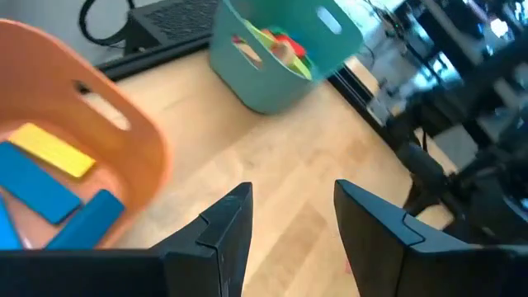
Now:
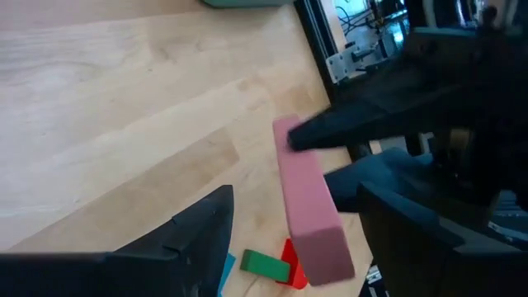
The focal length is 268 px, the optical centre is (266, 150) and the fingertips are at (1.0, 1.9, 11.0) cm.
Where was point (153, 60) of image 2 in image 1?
[246, 172]
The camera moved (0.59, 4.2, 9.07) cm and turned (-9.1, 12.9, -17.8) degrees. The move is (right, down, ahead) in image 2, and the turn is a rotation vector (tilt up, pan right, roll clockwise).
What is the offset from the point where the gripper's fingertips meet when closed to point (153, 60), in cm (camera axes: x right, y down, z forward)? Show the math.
Match in image 1: (246, 172)
Lens distortion: small
Corrected for the turn = (246, 172) rotated by (9.1, -12.9, 17.8) degrees = (185, 113)
Disparity in y = 113 - 60 = 53 px
Pixels from centre = 113 - 150 = -37 px
Depth = (focal length * move down - pixels from centre * move ahead) / disparity = (268 * 4.2 - (-37) * 9.07) / 53 = (1125.6 - (-335.59)) / 53 = 1461.19 / 53 = 27.6 cm
Right of the camera ~ -11.8 cm
Down from the camera ~ -9.4 cm
From the fingertips = (right, down, depth) - fingertips = (-11.8, -9.4, 27.6) - (1.0, 1.9, 11.0) = (-12.8, -11.3, 16.6) cm
Would the fingertips close on that exact spot? no
